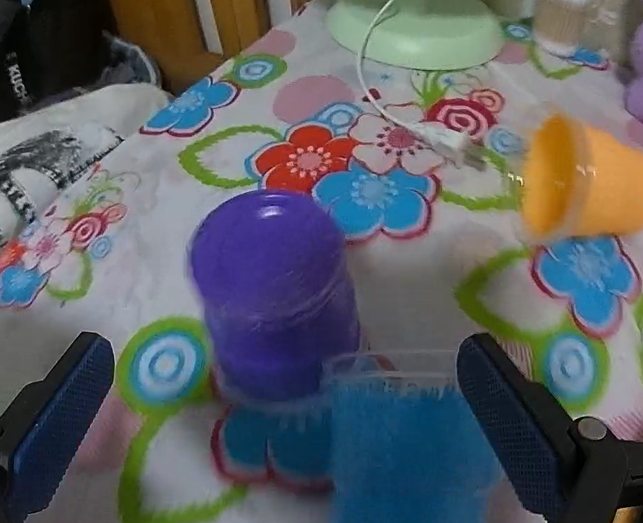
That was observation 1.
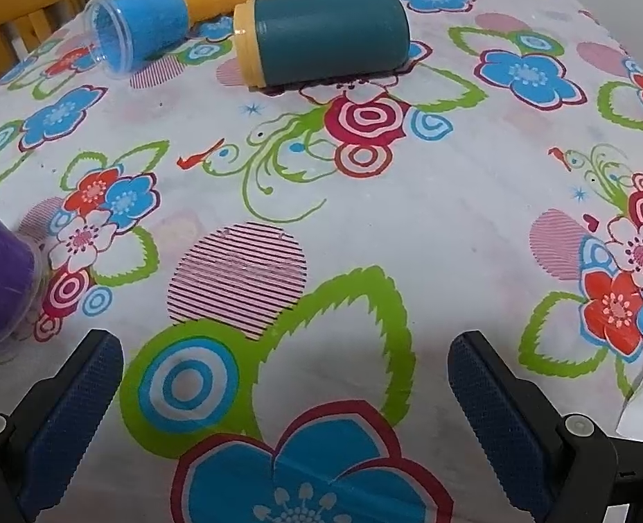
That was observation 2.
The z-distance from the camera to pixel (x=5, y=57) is 66.2cm.
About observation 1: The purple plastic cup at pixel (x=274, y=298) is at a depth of 13.1cm.
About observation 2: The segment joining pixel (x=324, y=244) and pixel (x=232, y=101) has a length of 13.9cm.
